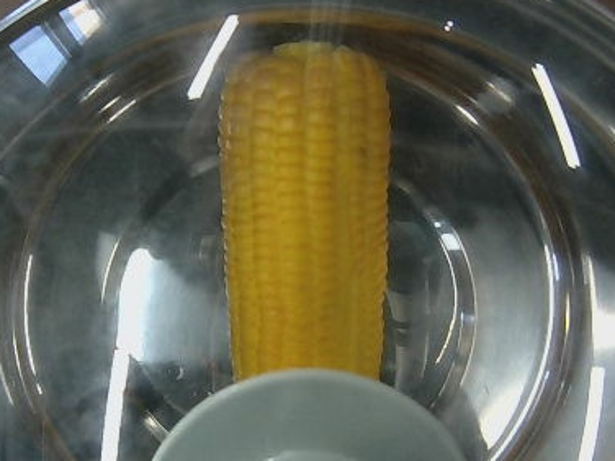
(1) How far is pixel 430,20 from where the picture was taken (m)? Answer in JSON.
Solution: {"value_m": 0.184}
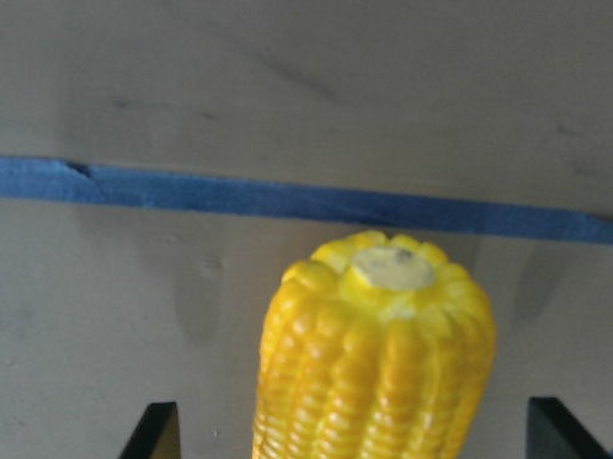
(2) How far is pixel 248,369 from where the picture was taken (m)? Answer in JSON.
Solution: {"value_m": 0.167}
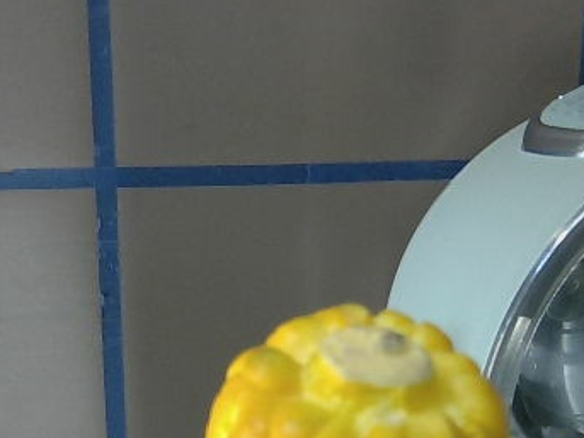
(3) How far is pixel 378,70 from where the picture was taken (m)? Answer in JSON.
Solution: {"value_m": 0.388}
